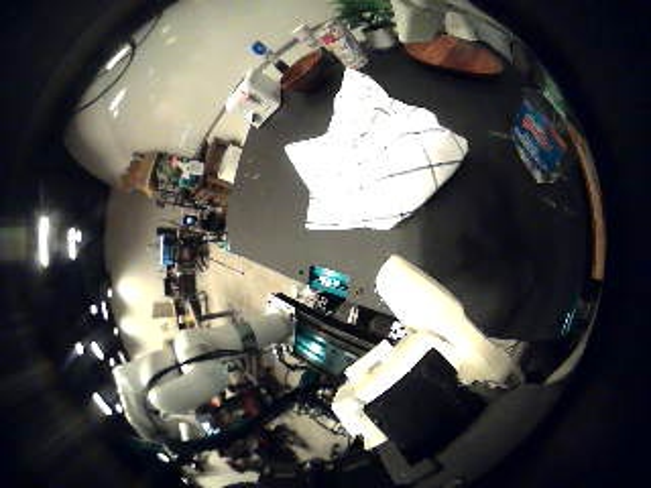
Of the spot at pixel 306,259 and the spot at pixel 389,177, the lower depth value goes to the spot at pixel 389,177.
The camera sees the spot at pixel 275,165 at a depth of 44.1 centimetres.
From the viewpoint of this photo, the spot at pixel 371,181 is 22.3 centimetres away.
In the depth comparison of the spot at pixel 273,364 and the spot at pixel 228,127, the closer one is the spot at pixel 228,127.
